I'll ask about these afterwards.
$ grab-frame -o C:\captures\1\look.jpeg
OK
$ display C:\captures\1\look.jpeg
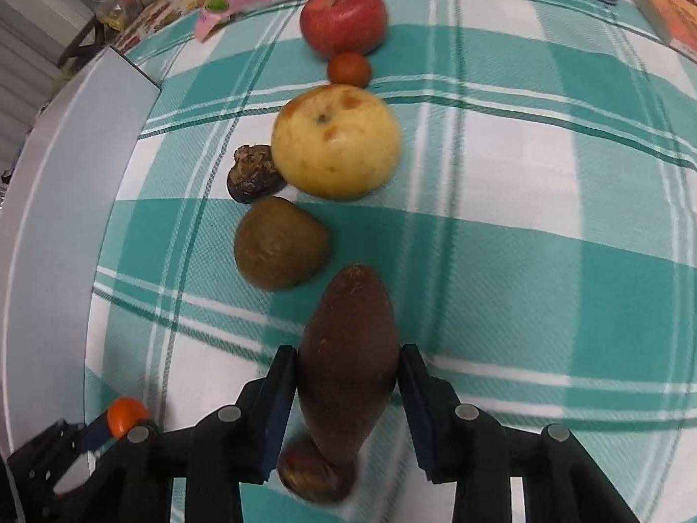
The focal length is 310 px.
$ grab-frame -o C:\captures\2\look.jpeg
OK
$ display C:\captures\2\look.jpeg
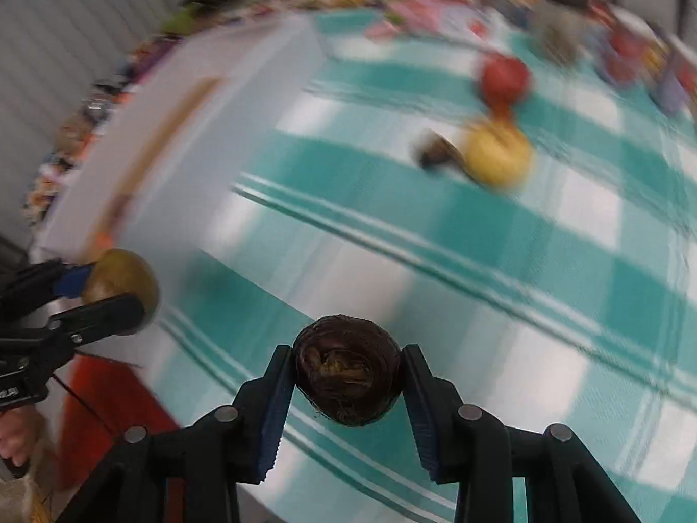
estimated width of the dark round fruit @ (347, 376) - 3.8 centimeters.
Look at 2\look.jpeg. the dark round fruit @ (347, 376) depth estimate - 10.7 centimeters.
